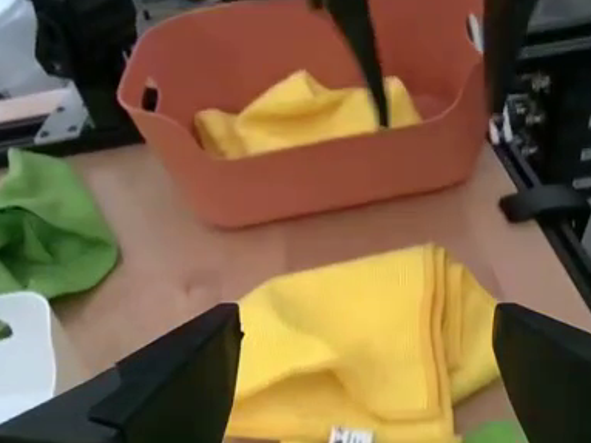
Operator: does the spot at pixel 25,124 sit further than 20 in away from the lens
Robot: Yes.
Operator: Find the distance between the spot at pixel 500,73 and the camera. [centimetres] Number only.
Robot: 23.8
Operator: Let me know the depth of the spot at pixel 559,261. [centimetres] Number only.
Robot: 32.8
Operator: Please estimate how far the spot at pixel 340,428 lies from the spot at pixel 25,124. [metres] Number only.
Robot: 0.548
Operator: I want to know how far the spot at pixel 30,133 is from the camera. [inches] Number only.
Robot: 23.5
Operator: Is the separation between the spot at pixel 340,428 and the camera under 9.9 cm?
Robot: No.
